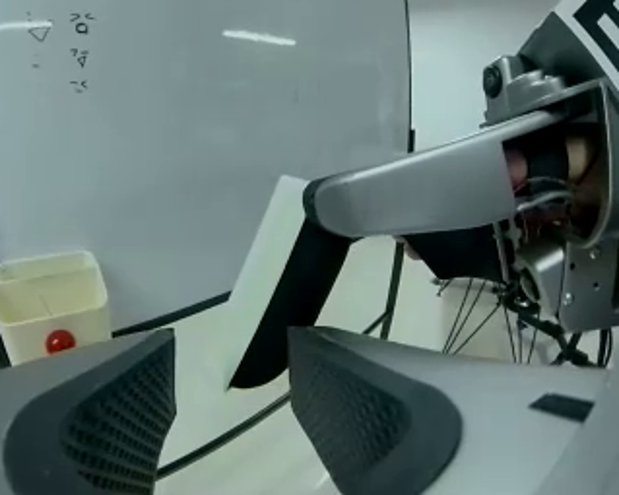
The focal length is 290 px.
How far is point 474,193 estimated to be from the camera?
0.100 meters

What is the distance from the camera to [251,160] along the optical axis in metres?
0.498

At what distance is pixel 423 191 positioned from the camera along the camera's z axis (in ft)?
0.347

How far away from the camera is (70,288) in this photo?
0.274 m

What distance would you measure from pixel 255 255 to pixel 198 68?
0.378m

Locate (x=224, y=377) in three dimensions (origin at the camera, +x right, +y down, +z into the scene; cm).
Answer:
(-3.6, 6.1, 13.0)

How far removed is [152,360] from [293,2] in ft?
2.140

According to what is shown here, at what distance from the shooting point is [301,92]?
55.2 centimetres

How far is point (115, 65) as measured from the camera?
0.878 feet

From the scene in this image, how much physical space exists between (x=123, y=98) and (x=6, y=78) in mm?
149

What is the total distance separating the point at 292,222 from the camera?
5.01 inches

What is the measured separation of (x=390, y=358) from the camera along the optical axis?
9.0 centimetres

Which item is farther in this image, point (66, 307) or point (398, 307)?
point (398, 307)

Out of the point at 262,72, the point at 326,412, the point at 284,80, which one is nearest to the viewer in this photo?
the point at 326,412

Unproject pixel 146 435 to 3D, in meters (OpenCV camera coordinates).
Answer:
(-0.053, 0.071, 0.089)

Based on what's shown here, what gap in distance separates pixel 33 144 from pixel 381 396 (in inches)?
15.50

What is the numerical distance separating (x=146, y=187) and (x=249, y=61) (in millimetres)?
284

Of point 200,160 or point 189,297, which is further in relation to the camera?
point 189,297

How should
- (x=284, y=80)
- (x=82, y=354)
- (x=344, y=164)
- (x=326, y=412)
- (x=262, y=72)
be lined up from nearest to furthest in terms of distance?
(x=82, y=354), (x=326, y=412), (x=262, y=72), (x=284, y=80), (x=344, y=164)

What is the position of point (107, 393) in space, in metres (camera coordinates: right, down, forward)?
(-0.051, 0.043, 0.066)

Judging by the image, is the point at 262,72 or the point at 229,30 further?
the point at 262,72

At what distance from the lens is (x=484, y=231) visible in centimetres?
14.9

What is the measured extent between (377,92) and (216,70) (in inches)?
22.70
